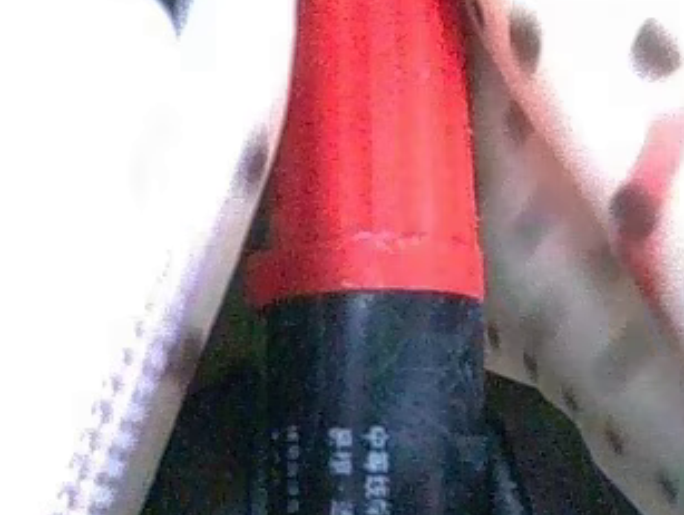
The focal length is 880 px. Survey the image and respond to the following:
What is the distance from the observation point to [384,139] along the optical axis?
7.4 cm

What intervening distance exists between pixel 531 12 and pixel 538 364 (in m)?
0.031

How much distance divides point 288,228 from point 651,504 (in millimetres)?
38

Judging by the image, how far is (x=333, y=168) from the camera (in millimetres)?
74

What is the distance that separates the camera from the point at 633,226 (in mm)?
70

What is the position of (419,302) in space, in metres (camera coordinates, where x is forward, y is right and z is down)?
(0.072, 0.006, 0.004)

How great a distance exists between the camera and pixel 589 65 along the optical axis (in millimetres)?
72

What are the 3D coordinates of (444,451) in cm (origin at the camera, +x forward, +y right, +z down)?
(7.0, 0.8, 1.5)

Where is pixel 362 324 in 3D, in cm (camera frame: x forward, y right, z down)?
(7.1, 0.2, 0.5)

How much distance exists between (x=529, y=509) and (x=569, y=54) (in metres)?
0.037

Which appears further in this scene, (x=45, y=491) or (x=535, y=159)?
(x=535, y=159)

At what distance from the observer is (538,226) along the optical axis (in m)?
0.082

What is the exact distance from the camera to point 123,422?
6.3 centimetres

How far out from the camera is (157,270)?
0.071m

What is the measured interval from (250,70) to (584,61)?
2.8 cm

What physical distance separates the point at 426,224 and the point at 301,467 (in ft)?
0.073

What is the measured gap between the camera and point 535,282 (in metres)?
0.085

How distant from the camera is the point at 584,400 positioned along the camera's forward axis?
3.00 inches

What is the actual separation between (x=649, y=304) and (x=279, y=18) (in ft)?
0.133
